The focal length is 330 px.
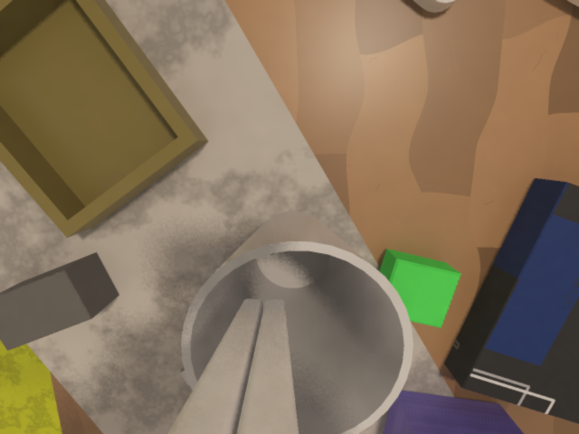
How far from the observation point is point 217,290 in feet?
0.424

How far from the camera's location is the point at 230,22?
188 millimetres

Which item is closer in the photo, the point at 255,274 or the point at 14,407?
the point at 255,274

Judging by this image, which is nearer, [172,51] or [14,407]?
[172,51]

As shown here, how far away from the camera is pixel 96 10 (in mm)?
164

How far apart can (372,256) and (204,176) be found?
0.389 ft

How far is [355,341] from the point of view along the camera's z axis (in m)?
0.146

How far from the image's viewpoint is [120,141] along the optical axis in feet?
0.652

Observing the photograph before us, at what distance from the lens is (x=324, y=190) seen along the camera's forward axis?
0.683 feet

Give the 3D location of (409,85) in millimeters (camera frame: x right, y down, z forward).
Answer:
(71, -78, 196)

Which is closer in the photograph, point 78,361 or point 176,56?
point 176,56

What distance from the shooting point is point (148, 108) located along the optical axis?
0.640 feet

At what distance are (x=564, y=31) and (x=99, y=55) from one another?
0.873 ft

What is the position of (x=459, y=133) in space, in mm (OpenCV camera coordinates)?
(103, -51, 202)

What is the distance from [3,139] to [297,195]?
165mm

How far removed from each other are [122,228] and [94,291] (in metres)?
0.041

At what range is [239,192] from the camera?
0.208 meters

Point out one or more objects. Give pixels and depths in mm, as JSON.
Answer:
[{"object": "tray", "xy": [83, 110], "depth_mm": 195}, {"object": "block", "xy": [422, 285], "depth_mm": 197}, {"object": "cup", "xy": [323, 318], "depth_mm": 178}, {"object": "box", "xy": [528, 310], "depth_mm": 198}]
